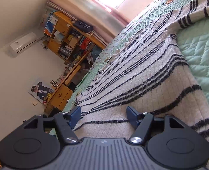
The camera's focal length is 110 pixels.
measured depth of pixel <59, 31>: 218.7 cm
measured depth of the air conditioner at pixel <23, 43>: 193.9 cm
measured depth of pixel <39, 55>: 229.1 cm
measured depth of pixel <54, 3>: 199.2 cm
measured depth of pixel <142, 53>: 24.3 cm
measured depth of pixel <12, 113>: 138.0 cm
